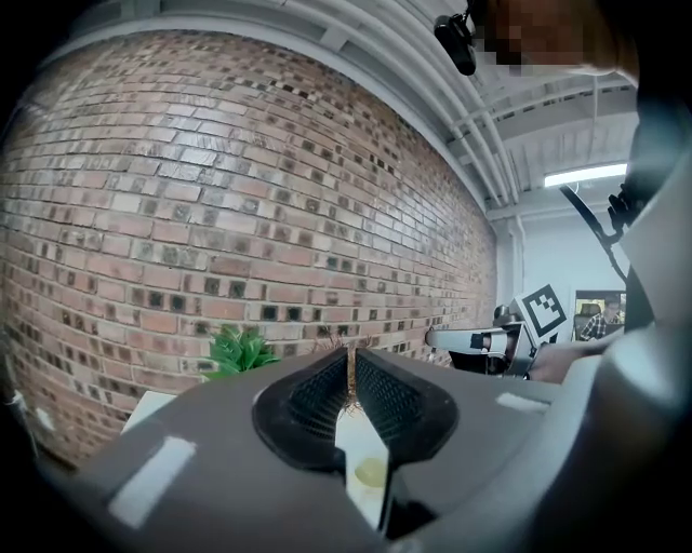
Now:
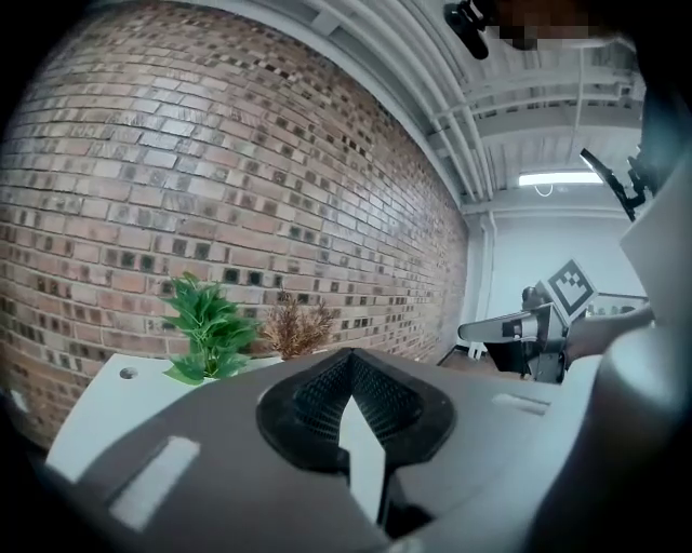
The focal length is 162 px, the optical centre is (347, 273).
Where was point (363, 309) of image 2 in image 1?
[401, 334]
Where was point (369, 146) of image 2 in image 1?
[396, 162]
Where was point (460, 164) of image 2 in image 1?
[482, 169]
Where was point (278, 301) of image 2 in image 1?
[318, 335]
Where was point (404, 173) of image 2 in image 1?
[432, 186]
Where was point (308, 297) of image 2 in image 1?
[348, 328]
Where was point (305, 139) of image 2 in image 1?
[334, 162]
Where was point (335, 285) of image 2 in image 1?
[374, 313]
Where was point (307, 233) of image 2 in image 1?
[344, 262]
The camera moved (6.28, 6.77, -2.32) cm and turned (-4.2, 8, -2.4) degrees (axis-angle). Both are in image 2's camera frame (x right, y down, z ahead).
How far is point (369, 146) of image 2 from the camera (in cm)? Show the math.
In image 1: (396, 162)
Lens distortion: too large to triangulate
Estimated depth: about 78.9 cm
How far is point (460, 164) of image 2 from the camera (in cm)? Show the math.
In image 1: (482, 169)
Lens distortion: too large to triangulate
Estimated depth: about 141.5 cm
